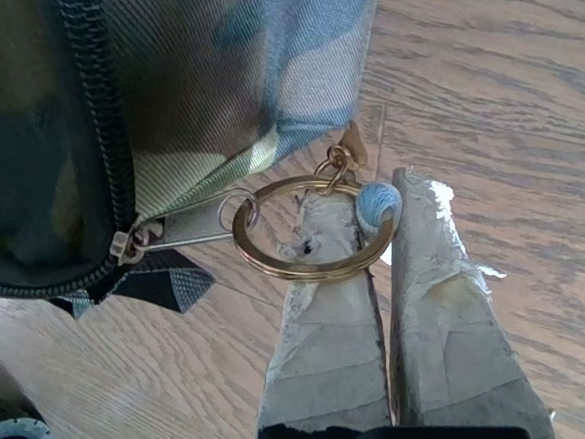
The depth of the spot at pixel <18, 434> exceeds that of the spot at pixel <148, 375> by 0.094 m.
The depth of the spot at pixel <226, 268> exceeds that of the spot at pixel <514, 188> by 0.107 m.
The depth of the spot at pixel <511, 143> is 0.207 m.
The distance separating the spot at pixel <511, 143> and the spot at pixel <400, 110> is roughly 0.051 m.
